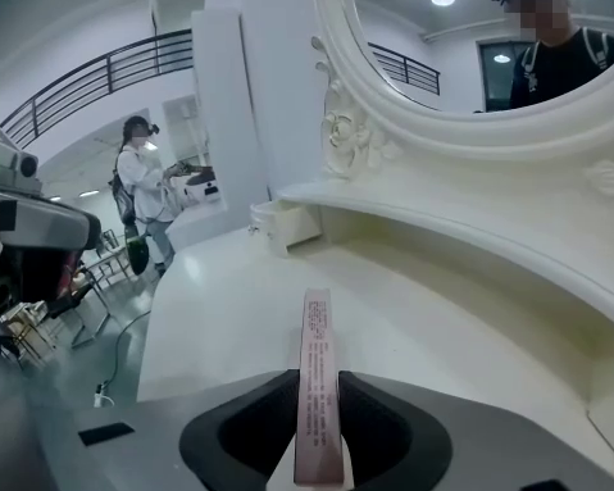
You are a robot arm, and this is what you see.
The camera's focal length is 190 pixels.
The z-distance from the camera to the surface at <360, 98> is 28.4 centimetres.
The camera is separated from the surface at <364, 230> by 35.5 centimetres.
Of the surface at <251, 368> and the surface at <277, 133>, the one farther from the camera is the surface at <277, 133>.
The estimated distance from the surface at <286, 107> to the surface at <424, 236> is 62.6 centimetres.
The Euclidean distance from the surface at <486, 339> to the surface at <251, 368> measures 20.9 centimetres.
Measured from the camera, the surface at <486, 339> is 11.6 centimetres away.
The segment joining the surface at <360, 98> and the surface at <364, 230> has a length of 23.1 centimetres.
